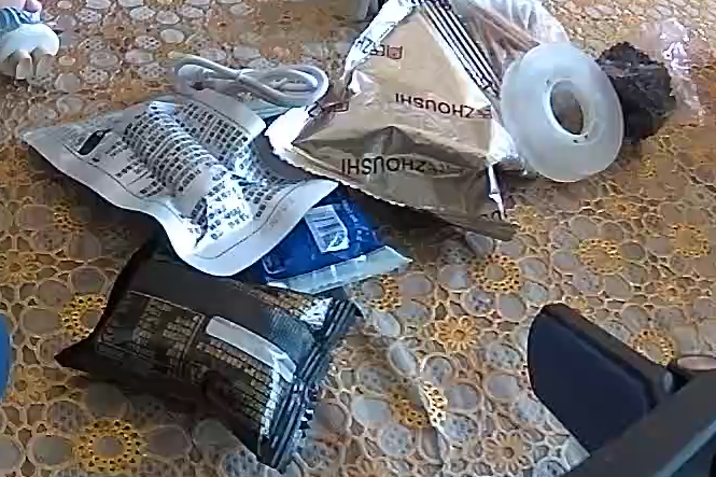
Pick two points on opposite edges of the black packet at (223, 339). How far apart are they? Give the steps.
Physical span ≈ 6.9 cm
Opposite edges: (113, 286), (322, 388)
Apparent span = √((322 − 113)² + (388 − 286)²) = 233 px
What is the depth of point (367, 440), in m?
0.230
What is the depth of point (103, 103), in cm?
33.3
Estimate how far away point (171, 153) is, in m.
0.273
